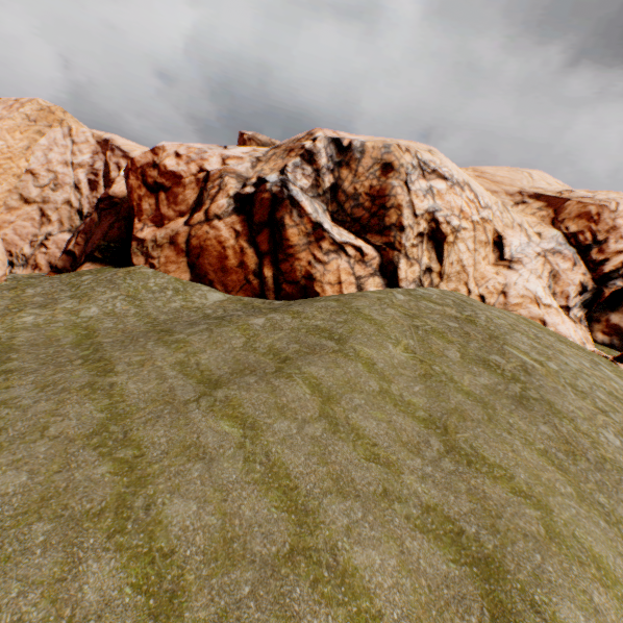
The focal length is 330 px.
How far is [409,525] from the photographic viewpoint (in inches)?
324

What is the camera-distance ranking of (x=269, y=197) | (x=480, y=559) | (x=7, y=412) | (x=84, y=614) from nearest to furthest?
(x=84, y=614)
(x=480, y=559)
(x=7, y=412)
(x=269, y=197)

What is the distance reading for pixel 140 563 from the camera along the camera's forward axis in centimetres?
647

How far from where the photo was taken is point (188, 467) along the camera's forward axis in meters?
8.76

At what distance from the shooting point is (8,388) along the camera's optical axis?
39.3 feet

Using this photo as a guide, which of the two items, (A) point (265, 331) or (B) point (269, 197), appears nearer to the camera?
(A) point (265, 331)

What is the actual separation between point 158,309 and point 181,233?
7605mm

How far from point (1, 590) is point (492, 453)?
12413mm

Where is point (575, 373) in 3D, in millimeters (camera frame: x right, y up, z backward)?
(14062, -3292, -17609)

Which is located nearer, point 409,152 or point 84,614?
point 84,614

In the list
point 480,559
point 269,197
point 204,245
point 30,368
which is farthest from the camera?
point 204,245

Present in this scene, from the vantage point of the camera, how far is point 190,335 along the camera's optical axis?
1676 centimetres

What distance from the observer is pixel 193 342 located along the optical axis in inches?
626

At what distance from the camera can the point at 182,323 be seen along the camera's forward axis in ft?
63.7

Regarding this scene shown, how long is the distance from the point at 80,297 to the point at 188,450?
18754 mm

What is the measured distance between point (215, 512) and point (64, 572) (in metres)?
2.77

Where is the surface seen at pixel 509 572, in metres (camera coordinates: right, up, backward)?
(4.45, -5.85, -7.42)

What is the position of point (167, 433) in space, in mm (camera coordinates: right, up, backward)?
(-4239, -3593, -9828)

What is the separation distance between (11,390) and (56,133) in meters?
61.1

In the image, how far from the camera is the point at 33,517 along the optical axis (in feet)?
23.2

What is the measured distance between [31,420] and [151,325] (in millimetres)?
9609

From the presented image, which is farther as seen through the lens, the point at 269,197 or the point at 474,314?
the point at 269,197

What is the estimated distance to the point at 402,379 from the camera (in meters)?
14.3
